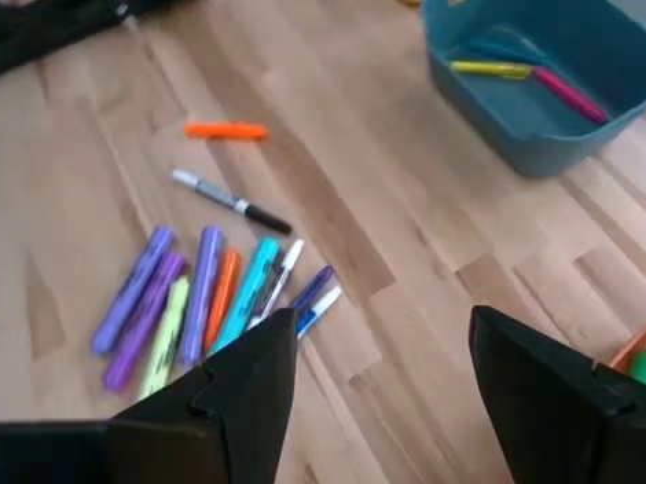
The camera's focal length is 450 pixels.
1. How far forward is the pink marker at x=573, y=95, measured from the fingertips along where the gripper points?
14.4 inches
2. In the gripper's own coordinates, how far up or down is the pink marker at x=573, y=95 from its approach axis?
up by 1.7 inches
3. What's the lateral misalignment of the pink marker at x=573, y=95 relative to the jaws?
right by 8.4 inches
